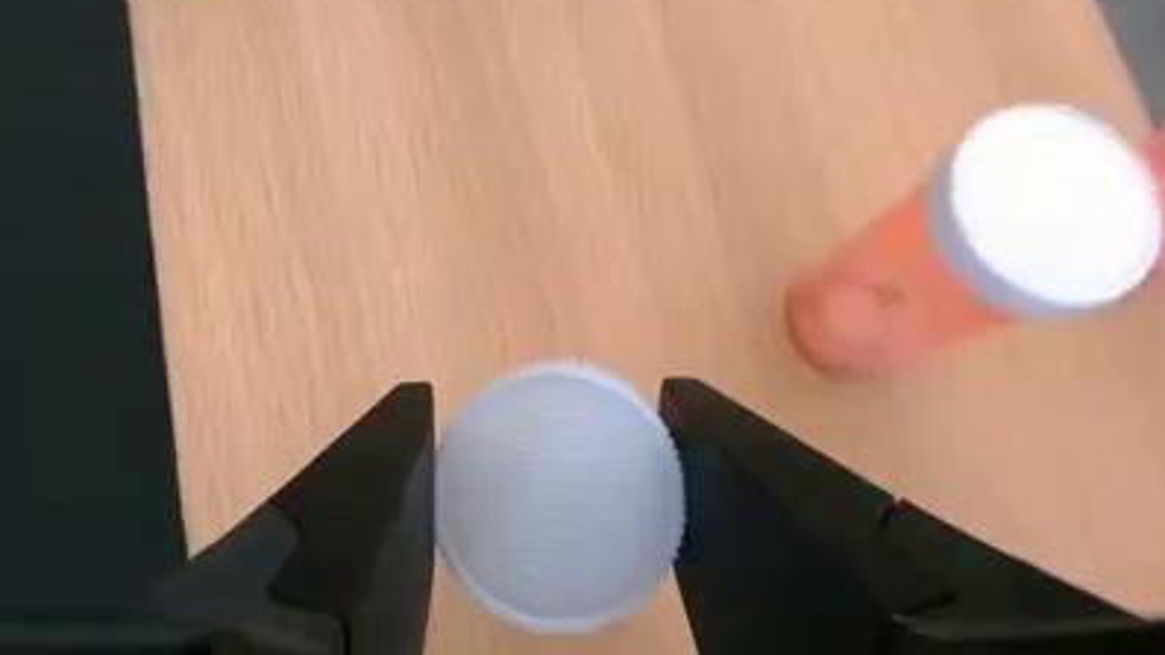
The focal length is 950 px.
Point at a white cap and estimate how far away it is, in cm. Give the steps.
Pixel: (559, 509)
Edge pixels: (559, 362), (559, 632)
Span in the image = 632 − 362 = 270 px
True span ≈ 2.7 cm
Distance = focal length × true span / span in the image = 950 × 2.7 / 270 = 9.5 cm
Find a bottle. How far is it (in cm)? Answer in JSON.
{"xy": [1022, 239], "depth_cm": 11.8}
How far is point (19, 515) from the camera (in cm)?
30.0
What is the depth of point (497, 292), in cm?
17.6
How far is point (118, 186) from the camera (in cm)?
33.6
